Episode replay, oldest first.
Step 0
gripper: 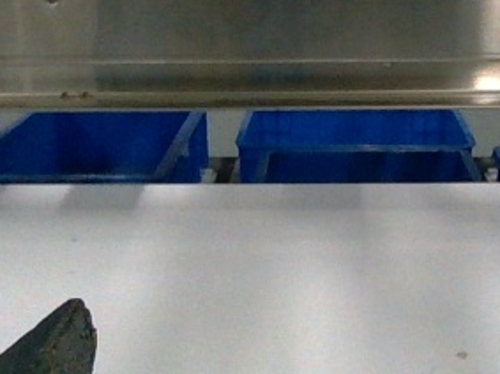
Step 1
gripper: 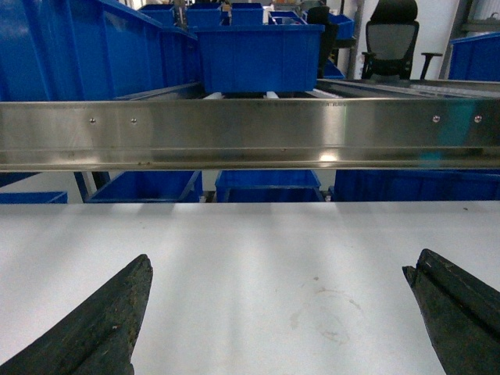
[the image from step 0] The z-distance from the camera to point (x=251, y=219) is 49.9 cm.
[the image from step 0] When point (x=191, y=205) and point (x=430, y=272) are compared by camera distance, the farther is point (x=191, y=205).
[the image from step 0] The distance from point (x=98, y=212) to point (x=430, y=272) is 23.5 cm.
